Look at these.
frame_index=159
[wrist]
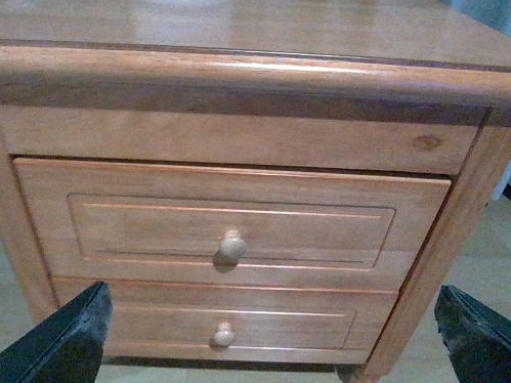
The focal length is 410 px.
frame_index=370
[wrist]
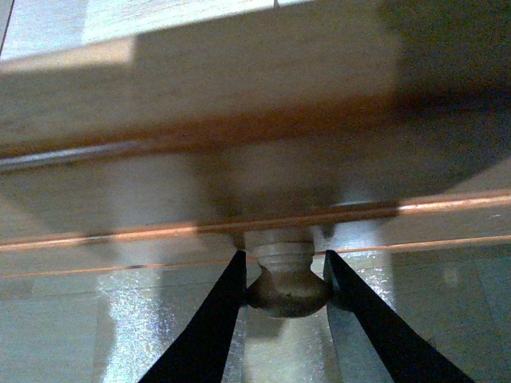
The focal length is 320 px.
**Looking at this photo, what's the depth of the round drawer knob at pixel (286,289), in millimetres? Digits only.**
84

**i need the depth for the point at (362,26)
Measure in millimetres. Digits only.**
56

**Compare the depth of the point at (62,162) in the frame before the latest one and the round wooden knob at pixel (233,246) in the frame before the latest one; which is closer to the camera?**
point at (62,162) in the frame before the latest one

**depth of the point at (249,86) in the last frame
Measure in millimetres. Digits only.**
53

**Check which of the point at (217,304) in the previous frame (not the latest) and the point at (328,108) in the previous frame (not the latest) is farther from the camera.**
point at (217,304) in the previous frame (not the latest)

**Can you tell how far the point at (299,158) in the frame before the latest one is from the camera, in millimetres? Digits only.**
327

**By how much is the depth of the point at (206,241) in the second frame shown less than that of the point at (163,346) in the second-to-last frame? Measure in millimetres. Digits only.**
410

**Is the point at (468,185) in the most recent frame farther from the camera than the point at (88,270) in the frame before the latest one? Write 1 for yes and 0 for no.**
0

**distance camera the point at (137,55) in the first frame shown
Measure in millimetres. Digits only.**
267

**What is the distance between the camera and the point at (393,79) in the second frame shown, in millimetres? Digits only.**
49

